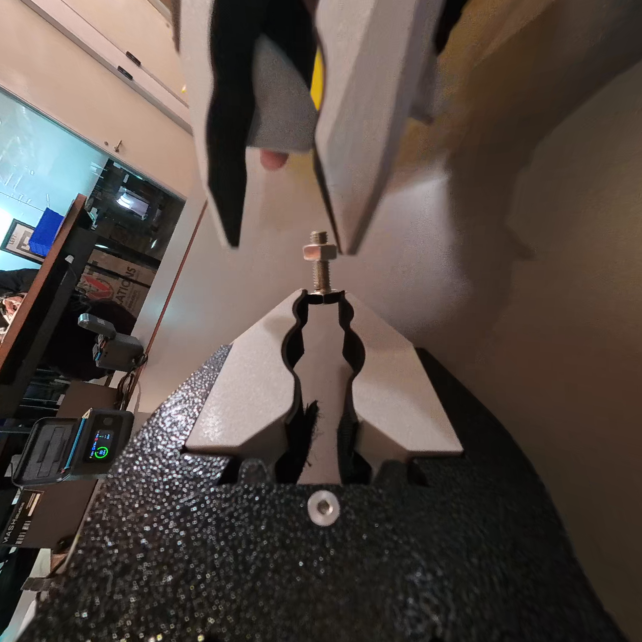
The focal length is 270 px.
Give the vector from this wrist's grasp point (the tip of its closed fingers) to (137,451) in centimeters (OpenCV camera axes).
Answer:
(-4.3, 4.6, -9.0)

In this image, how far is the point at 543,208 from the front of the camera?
11.0 centimetres

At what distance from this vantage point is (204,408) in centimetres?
7.2

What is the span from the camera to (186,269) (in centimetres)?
43.8

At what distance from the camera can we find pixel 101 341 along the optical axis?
42.0 cm

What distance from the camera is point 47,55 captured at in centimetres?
278.5

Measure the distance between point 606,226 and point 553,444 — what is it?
0.08m

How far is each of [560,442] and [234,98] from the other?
153mm

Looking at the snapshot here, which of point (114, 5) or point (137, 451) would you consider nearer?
point (137, 451)

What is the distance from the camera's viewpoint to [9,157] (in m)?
2.64

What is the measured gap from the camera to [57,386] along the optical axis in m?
3.09

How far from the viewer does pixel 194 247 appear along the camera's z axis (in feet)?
1.47

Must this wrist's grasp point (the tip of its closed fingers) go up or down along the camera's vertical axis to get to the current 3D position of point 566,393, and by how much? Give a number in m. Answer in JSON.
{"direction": "down", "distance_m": 0.039}

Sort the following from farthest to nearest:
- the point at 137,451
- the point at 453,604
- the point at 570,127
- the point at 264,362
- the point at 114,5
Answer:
the point at 114,5 > the point at 570,127 > the point at 264,362 > the point at 137,451 > the point at 453,604

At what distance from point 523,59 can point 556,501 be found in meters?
0.20

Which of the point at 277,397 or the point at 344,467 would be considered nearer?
the point at 277,397

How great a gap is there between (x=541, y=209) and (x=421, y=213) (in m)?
0.06

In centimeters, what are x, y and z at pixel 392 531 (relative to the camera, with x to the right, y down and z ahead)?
(1.2, 3.7, 4.7)

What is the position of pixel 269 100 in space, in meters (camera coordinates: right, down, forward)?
(-0.020, -0.085, 0.104)

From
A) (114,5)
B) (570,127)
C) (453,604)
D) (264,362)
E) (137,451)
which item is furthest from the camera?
(114,5)

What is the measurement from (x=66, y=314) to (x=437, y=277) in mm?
1794

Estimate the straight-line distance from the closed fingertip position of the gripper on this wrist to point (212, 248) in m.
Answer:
0.29

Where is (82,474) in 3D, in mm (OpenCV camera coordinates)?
(-271, 174, 305)

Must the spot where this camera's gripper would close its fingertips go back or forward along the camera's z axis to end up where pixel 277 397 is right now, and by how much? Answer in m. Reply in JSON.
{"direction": "back", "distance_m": 0.076}

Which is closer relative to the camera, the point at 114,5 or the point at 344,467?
the point at 344,467

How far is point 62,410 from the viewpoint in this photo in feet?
1.45

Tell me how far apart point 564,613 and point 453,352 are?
3.33 inches
